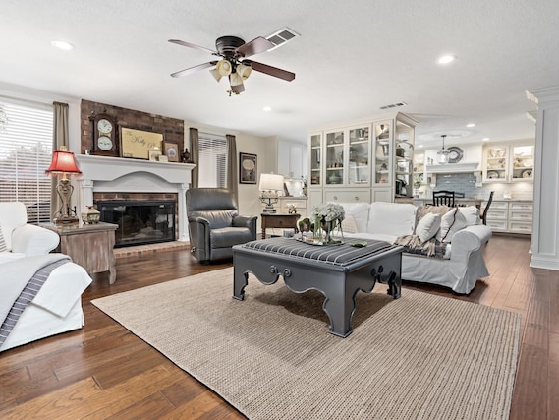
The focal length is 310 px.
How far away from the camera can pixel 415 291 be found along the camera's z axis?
3.03 m

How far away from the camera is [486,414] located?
1326mm

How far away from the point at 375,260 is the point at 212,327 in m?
1.27

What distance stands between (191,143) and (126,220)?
189cm

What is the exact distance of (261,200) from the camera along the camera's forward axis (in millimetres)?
6984

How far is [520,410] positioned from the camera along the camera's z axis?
4.51 ft

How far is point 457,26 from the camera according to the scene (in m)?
2.54

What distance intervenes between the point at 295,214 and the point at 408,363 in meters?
4.05

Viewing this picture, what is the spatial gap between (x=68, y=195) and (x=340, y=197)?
4377mm

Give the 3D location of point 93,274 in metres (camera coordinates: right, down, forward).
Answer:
(-2.14, 0.75, 3.49)

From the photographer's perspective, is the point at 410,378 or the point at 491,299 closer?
the point at 410,378

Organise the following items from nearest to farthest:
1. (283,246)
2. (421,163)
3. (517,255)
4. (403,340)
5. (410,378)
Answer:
(410,378)
(403,340)
(283,246)
(517,255)
(421,163)

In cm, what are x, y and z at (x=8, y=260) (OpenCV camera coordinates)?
(-217, 40, 241)

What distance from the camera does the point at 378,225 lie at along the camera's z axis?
13.6 ft

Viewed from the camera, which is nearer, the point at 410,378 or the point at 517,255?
the point at 410,378

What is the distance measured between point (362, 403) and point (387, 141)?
4.69 meters

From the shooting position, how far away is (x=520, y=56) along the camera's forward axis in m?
3.07

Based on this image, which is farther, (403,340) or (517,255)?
(517,255)

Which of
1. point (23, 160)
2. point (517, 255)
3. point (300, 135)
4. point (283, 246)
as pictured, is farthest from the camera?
point (300, 135)

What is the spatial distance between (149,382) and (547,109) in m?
5.25

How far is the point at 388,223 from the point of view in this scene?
4.05m

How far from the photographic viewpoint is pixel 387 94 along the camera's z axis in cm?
427

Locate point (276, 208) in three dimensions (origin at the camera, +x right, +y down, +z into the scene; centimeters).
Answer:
(-7, -5, 712)
